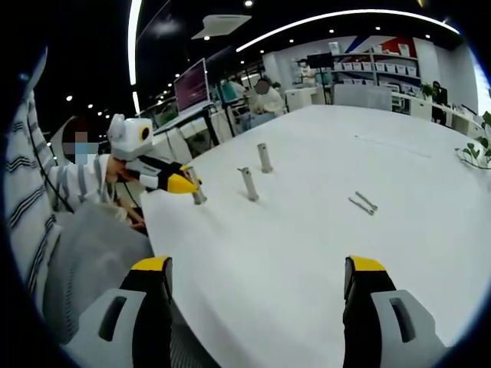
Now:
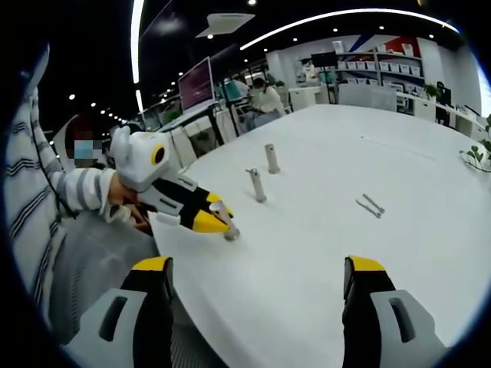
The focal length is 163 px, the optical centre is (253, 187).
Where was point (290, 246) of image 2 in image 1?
[282, 244]
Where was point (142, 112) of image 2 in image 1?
[139, 113]
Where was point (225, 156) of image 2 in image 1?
[220, 156]
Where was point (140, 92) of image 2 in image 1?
[136, 94]
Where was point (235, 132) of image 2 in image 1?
[231, 133]
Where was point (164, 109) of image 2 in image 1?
[161, 111]
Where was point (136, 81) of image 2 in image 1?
[133, 83]
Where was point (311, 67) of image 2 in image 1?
[307, 69]
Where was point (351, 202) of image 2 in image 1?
[344, 200]
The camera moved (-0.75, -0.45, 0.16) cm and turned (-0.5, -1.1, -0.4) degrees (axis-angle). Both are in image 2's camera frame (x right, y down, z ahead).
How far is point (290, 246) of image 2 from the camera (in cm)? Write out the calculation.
Match in image 1: (282, 244)
Lens distortion: small
With the camera's turn undone = (282, 244) rotated by (0.5, 1.1, 0.4) degrees = (285, 243)
Parallax in x = 285 - 290 = -5 px, too small to triangulate
Depth: about 20.4 cm
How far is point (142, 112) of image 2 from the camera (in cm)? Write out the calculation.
Match in image 1: (139, 113)
Lens distortion: too large to triangulate
Depth: about 379.7 cm
